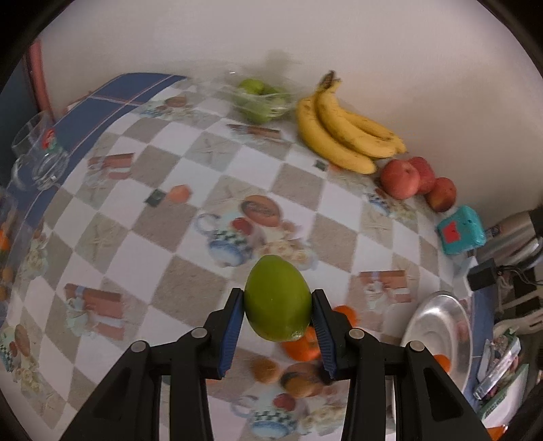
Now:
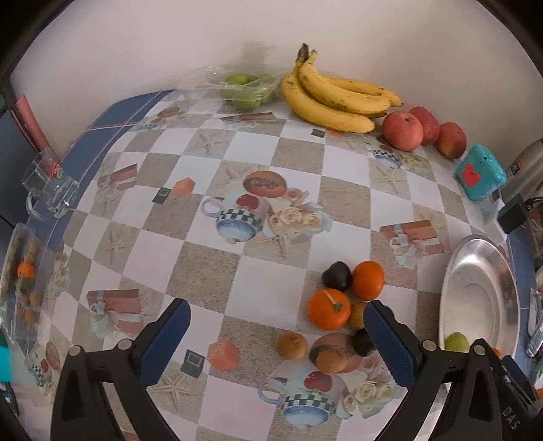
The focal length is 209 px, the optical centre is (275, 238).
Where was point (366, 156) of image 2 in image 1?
[360, 199]
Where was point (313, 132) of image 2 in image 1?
[316, 164]
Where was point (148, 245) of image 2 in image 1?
[136, 250]
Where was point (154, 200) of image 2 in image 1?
[147, 201]
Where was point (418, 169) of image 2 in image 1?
[404, 219]
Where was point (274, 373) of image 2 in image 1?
[247, 391]
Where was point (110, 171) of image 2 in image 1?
[104, 154]
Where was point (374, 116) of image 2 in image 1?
[377, 158]
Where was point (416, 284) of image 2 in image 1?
[381, 328]
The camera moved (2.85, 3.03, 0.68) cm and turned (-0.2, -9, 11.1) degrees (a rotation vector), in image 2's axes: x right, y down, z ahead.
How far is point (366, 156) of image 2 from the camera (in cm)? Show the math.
In image 1: (360, 199)
Lens distortion: too large to triangulate
Depth by eye ~ 26.8 cm
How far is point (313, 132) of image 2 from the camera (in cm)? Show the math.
In image 1: (316, 164)
Lens distortion: too large to triangulate
Depth by eye ~ 28.6 cm
